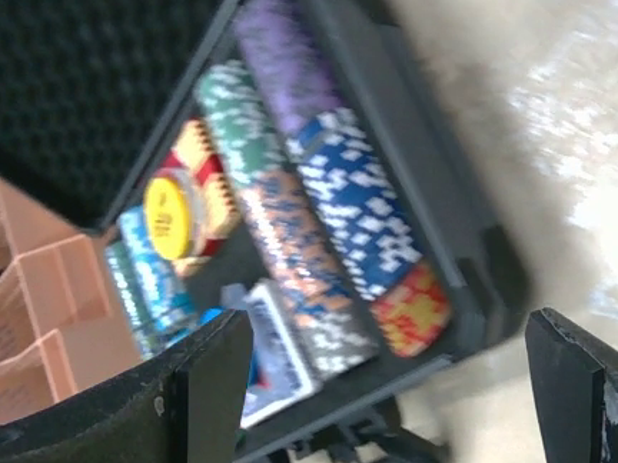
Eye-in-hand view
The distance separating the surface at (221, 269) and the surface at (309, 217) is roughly 10 centimeters.
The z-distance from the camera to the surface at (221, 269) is 39 centimeters.
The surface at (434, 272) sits 26 centimeters from the camera.
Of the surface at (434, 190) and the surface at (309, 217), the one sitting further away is the surface at (309, 217).
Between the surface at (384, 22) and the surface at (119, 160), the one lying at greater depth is the surface at (119, 160).
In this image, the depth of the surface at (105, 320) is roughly 58 centimeters.
